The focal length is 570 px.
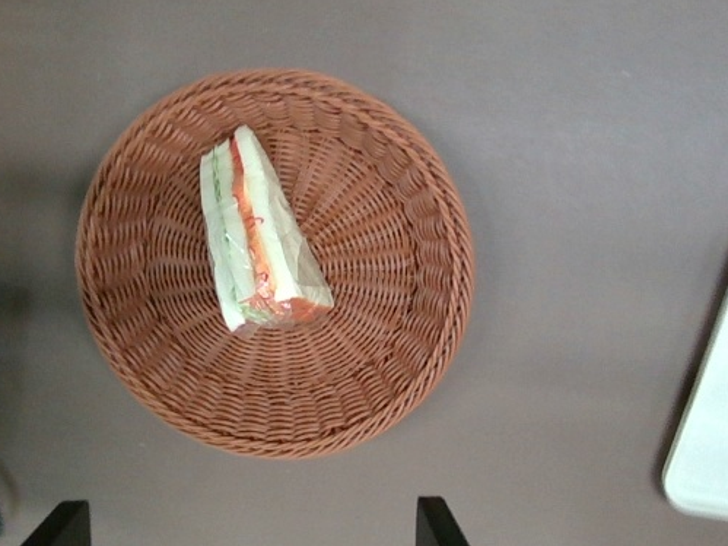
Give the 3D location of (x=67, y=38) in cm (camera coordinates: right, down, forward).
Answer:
(-22.7, -18.0, 42.5)

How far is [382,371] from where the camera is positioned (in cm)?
46.1

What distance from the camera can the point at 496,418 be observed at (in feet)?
1.637

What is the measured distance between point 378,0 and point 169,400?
0.347m

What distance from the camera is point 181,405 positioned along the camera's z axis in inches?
17.66

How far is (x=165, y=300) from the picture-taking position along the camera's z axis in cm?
46.4

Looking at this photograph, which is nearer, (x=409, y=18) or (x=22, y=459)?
(x=409, y=18)

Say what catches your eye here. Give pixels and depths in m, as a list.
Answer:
- round reddish-brown woven wicker basket (374, 337): 0.469 m

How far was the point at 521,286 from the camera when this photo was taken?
472mm

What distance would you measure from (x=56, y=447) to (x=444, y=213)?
1.342 ft

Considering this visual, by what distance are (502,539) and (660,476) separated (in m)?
0.151

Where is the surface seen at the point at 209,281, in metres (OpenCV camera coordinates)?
(-0.126, 0.007, 0.454)

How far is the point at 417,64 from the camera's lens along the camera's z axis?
1.418 ft

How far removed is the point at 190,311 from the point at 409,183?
0.678 feet

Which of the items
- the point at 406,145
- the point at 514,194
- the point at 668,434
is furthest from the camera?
the point at 668,434

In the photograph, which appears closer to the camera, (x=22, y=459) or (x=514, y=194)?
(x=514, y=194)

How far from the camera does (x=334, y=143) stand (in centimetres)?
43.5

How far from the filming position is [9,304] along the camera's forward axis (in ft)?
1.548
